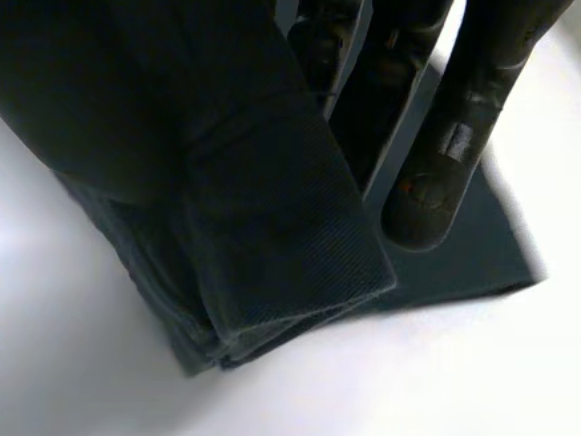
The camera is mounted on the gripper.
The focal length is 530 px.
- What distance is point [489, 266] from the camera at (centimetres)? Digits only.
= 36.8
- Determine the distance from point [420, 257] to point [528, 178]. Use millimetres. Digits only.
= 192
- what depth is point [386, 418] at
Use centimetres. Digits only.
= 26.0
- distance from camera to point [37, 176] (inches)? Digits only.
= 8.6
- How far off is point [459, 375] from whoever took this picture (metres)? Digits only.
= 0.301
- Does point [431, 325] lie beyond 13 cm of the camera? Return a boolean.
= true
